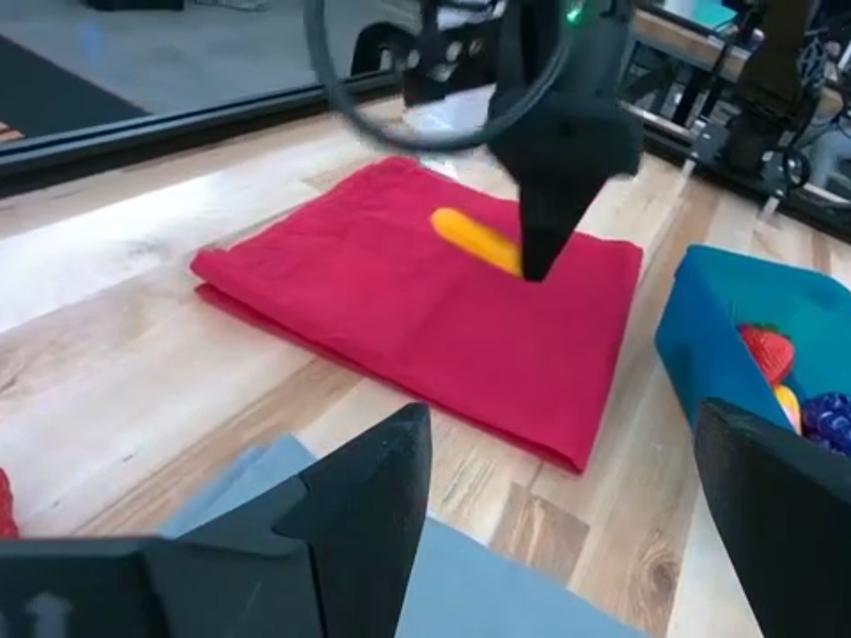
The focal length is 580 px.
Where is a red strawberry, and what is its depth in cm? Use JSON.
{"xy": [768, 344], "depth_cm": 36.6}
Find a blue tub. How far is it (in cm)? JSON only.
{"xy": [736, 289], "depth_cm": 39.4}
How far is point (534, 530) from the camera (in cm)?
25.5
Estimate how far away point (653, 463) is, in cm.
30.9
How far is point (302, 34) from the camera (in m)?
3.181
